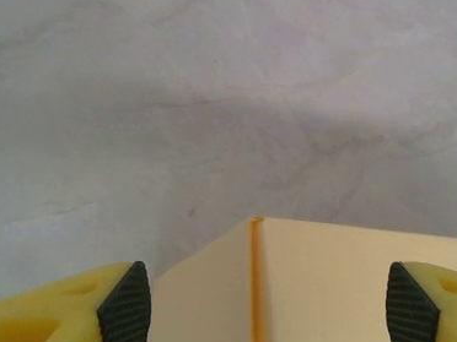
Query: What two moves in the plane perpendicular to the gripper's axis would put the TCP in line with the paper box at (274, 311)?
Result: 2 mm to the right, 32 mm down.
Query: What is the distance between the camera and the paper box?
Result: About 126 mm.
